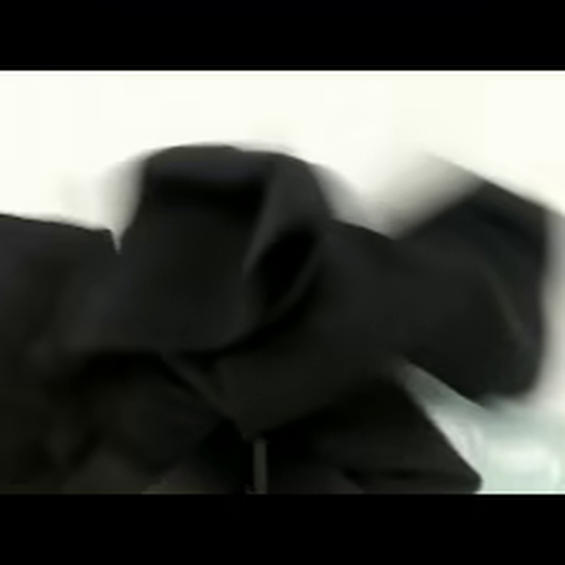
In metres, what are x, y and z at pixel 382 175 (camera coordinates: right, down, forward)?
(0.057, -0.058, 0.240)

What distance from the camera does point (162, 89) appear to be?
0.307 m

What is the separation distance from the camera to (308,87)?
9.90 inches

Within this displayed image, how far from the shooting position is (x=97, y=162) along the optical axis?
1.140 ft

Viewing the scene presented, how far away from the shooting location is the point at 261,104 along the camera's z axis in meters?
0.268

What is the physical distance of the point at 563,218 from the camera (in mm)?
204

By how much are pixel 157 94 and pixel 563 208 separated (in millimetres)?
209

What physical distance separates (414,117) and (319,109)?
0.043 meters

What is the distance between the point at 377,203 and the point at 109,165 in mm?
172

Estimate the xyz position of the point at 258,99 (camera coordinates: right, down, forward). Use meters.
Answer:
(0.006, -0.099, 0.268)

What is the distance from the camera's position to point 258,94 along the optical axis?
10.51 inches

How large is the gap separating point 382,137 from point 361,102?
0.056 ft

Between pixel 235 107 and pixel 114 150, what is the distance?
0.311ft

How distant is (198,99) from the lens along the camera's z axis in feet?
0.956

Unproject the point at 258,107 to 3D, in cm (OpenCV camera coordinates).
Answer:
(0.6, -9.6, 26.9)

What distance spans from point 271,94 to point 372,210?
0.072 meters

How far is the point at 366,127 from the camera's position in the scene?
0.240 metres

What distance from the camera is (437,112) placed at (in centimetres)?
22.0
